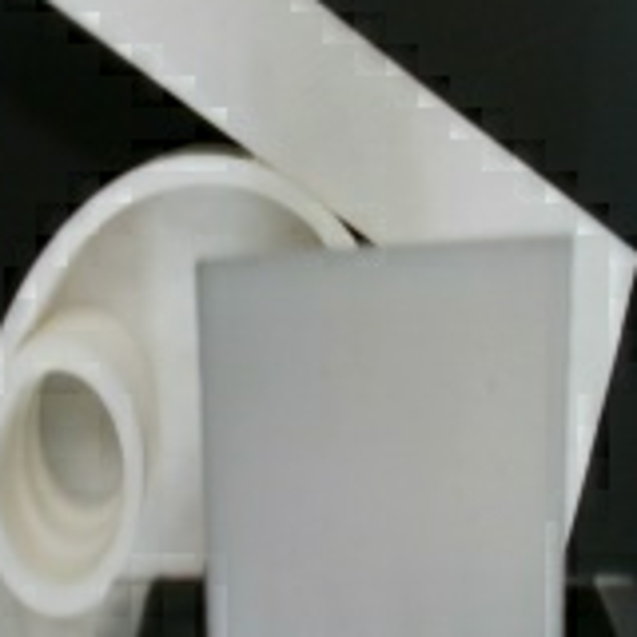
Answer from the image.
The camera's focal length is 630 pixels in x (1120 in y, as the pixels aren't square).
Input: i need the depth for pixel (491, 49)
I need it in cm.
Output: 15.6
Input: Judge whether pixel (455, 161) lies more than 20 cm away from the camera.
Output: no
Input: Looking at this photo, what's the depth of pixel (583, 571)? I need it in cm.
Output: 17.3
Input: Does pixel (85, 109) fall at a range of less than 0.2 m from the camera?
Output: yes
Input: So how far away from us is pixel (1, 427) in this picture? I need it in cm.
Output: 12.7
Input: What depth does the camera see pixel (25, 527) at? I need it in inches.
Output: 5.4
